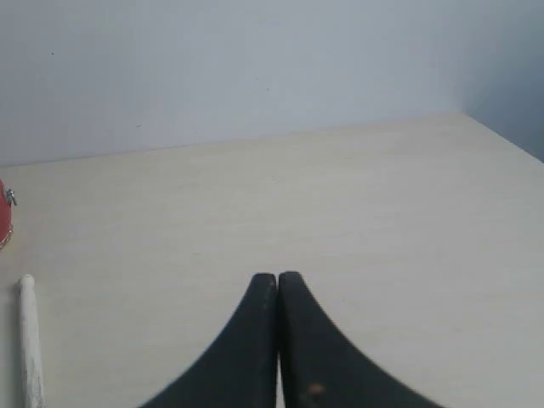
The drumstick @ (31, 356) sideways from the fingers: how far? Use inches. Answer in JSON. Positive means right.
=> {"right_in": -7.6}
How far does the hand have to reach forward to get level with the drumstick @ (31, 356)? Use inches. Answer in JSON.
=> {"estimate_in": 6.8}
